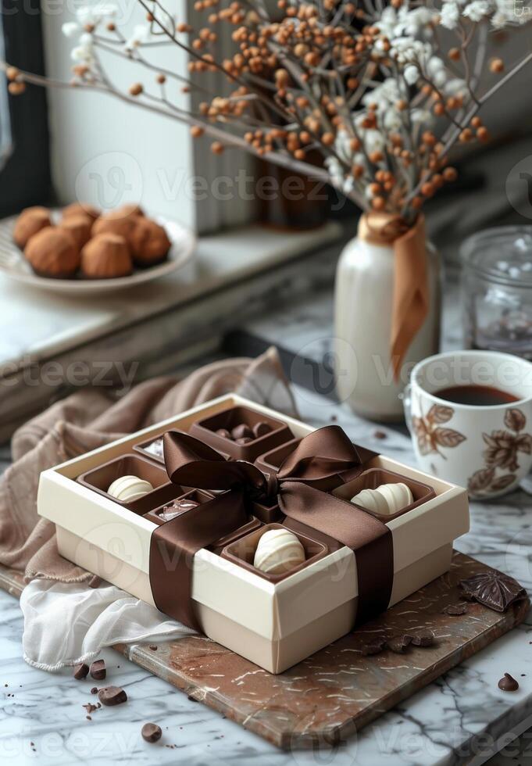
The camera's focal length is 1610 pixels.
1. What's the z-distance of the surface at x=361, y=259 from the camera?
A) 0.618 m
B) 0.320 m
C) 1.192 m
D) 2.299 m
C
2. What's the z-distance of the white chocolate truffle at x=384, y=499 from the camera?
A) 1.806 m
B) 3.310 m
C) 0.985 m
C
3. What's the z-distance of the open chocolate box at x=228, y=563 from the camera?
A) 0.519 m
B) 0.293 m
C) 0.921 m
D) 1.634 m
C
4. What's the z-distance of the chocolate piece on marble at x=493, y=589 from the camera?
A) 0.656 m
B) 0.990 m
B
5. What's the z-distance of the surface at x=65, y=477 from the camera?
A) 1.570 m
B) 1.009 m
B
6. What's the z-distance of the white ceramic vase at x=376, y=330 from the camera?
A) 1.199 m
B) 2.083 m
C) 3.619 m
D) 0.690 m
A
